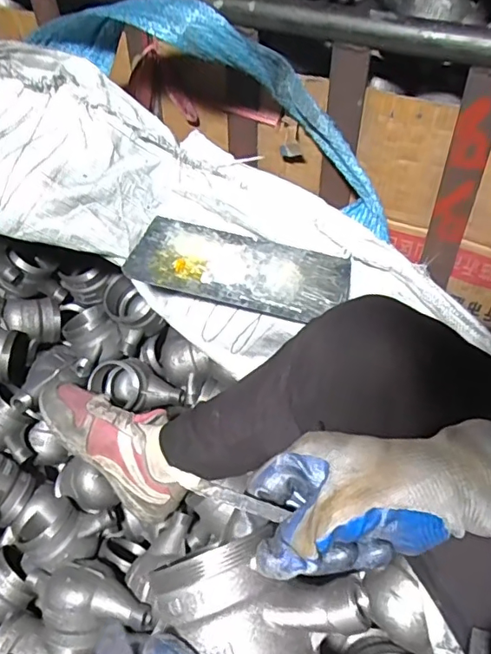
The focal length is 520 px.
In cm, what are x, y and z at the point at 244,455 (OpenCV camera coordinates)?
(-0.1, 13.6, 54.8)

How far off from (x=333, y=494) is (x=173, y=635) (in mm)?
106

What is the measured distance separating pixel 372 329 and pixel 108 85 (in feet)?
1.233

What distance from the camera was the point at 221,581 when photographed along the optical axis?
265mm

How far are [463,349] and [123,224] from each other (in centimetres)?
38.3

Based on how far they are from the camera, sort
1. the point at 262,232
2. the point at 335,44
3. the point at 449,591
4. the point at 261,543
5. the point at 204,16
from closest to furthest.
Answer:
the point at 261,543 < the point at 449,591 < the point at 204,16 < the point at 335,44 < the point at 262,232

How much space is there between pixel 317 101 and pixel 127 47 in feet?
0.815

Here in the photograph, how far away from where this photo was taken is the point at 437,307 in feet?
1.816

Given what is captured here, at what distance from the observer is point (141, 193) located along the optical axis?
60.2cm

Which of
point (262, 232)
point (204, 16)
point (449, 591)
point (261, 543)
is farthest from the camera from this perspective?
point (262, 232)

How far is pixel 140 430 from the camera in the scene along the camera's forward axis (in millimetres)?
666

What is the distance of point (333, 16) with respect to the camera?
502 millimetres

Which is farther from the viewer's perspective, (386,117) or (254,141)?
(254,141)

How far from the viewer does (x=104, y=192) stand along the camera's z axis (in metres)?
0.572

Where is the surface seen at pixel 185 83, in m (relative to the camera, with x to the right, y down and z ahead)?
(-0.073, -0.293, 0.626)

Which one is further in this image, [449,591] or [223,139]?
[223,139]

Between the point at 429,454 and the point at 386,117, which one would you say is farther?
the point at 386,117

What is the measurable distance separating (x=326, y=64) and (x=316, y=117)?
52 millimetres

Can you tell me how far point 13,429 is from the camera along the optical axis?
730mm

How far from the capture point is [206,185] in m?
0.600

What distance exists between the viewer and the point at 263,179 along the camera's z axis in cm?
58.6

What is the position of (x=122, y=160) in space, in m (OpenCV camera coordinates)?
(-0.138, -0.188, 0.587)

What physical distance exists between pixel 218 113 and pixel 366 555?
53.3 cm
